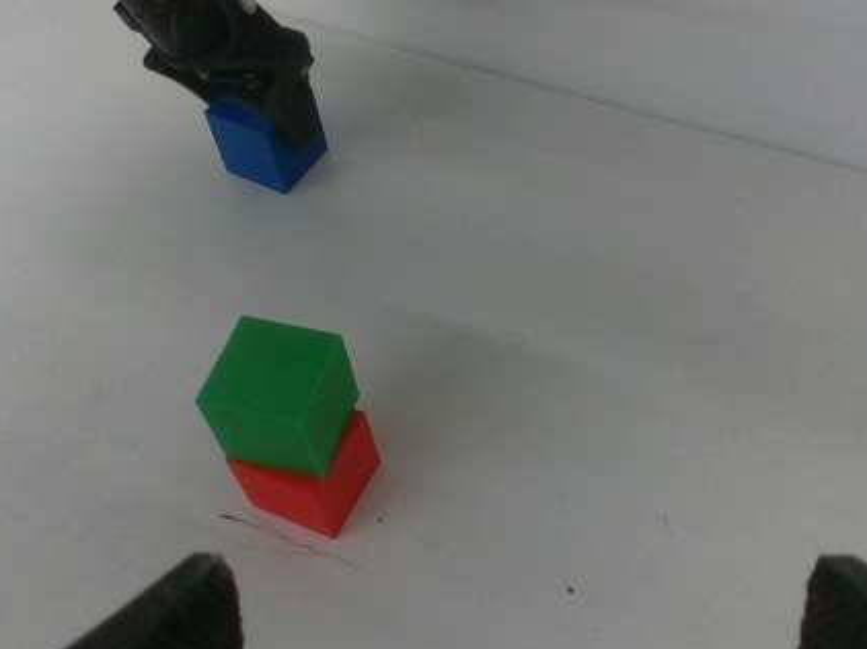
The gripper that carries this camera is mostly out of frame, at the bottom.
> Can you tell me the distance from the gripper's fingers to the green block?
It measures 30.1 cm.
